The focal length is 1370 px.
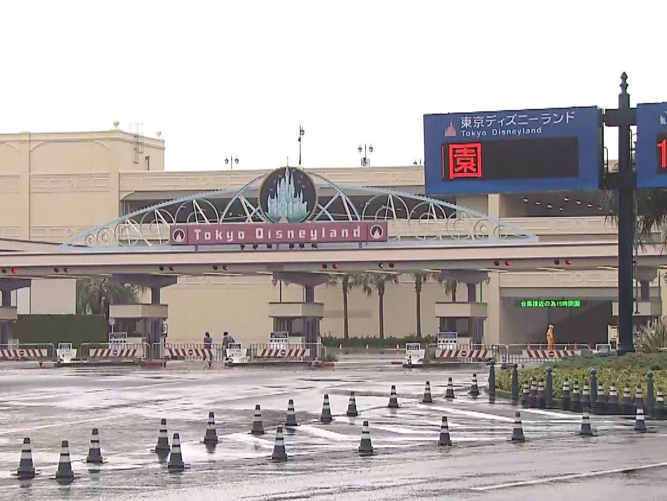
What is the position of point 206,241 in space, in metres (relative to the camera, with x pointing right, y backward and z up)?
(-5.80, -62.54, 0.39)

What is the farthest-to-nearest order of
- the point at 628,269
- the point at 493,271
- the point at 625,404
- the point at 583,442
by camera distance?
the point at 493,271, the point at 628,269, the point at 625,404, the point at 583,442

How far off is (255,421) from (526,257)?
35.4 meters

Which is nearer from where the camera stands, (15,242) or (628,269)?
(628,269)

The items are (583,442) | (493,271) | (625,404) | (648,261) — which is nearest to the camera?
(583,442)

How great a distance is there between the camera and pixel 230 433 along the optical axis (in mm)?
25270

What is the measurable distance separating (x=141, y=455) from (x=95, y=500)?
18.0 ft

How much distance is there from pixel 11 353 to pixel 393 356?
2234 cm

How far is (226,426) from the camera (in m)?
26.7

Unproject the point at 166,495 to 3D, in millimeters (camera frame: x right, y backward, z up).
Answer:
(-2011, -16446, -2942)

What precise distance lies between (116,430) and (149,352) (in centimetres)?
3588

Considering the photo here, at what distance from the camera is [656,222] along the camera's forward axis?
132ft

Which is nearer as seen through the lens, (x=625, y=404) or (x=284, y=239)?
(x=625, y=404)

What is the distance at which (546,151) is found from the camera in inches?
1445

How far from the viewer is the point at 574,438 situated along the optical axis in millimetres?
23770

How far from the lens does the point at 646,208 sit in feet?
129

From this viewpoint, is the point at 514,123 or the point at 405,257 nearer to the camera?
the point at 514,123

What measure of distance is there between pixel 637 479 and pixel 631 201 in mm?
20848

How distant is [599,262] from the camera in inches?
2302

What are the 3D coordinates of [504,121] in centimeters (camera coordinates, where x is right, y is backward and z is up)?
(460, -3694, 348)

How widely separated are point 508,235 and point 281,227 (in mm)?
18037

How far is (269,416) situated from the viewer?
29.3 m

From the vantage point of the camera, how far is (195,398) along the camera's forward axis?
35.3 m
